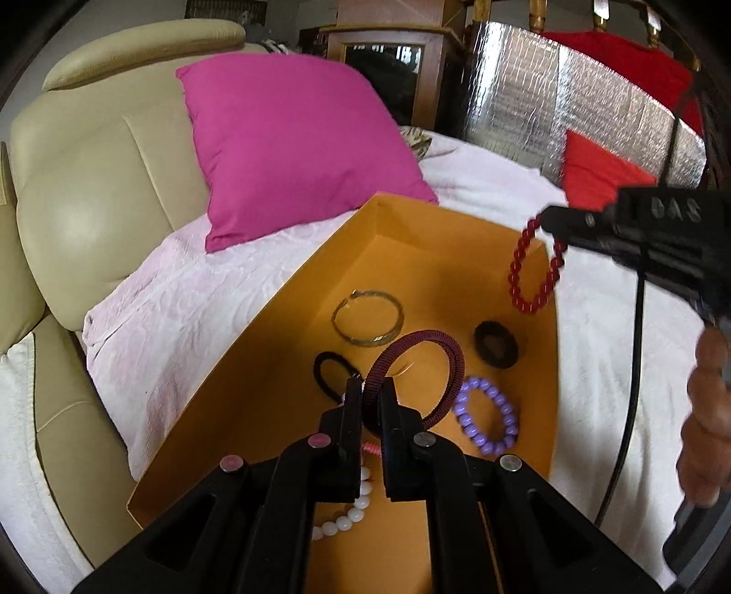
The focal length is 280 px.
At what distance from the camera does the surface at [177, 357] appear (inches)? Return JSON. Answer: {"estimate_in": 8.3}
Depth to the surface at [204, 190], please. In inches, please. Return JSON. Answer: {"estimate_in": 13.5}
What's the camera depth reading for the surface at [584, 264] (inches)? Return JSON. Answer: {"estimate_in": 14.9}
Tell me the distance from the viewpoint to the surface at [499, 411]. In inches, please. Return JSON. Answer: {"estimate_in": 7.4}
